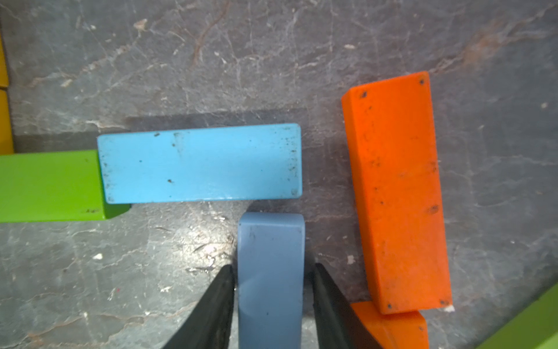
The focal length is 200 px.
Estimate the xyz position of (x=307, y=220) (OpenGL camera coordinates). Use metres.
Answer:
(0.016, -0.024, -0.096)

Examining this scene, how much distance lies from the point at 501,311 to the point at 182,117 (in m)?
0.177

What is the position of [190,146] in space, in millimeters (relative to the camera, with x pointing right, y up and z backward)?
(-36, 9, -83)

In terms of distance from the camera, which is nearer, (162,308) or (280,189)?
(280,189)

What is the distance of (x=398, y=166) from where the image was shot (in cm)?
7.7

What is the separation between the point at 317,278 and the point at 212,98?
9.2cm

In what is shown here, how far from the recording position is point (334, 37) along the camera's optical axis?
3.42 inches

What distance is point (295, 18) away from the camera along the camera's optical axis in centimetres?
8.7

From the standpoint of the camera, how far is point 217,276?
8.7 cm

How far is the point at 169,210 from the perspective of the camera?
0.101 m

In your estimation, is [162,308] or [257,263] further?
[162,308]

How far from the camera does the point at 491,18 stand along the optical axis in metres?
0.082

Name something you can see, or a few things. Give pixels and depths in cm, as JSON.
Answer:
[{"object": "grey-blue block", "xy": [272, 239], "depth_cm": 8.4}, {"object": "light blue block", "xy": [199, 163], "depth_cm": 8.4}]

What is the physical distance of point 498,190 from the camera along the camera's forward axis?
8.9 cm

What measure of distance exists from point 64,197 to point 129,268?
45mm

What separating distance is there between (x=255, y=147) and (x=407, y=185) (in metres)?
0.062

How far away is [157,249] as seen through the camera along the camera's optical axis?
4.06 inches
